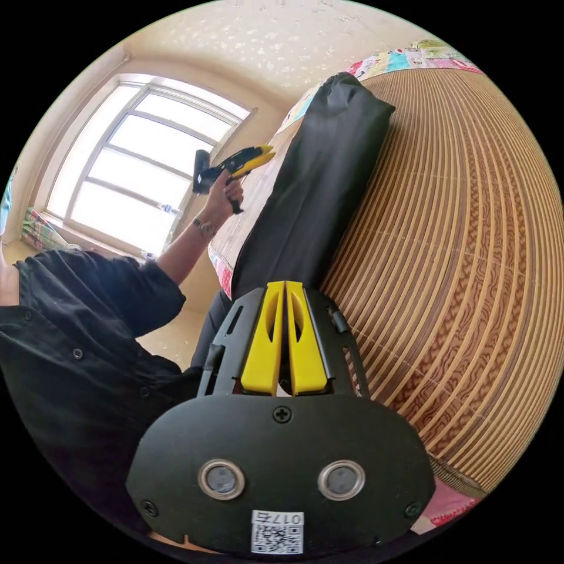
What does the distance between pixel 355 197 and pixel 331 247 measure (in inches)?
3.15

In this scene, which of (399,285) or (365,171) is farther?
(365,171)

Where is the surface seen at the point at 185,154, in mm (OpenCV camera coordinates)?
(-1045, -1433, 1227)

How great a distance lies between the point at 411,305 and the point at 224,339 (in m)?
0.15

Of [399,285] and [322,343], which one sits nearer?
[322,343]

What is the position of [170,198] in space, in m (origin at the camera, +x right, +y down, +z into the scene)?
(-1.180, -0.937, 1.334)

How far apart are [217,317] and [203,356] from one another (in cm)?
13.6

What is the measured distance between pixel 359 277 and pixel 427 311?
7.9cm

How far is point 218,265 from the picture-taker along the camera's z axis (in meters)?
0.68

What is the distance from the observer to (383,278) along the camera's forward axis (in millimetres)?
145

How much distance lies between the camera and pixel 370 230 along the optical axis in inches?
6.73

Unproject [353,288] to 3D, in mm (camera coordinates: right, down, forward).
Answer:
(76, 1, 167)

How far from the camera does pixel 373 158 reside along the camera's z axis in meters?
0.18

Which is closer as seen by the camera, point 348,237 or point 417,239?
point 417,239

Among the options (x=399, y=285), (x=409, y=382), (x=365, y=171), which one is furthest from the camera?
(x=365, y=171)

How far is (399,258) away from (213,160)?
185.2cm

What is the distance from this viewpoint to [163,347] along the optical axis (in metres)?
1.03

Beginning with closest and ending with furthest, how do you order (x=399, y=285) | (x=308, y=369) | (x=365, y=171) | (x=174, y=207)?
1. (x=308, y=369)
2. (x=399, y=285)
3. (x=365, y=171)
4. (x=174, y=207)

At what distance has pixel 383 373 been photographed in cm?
11.6

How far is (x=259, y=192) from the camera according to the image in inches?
22.79

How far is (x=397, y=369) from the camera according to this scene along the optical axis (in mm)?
108

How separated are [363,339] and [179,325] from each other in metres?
1.69

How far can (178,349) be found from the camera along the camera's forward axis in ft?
3.64
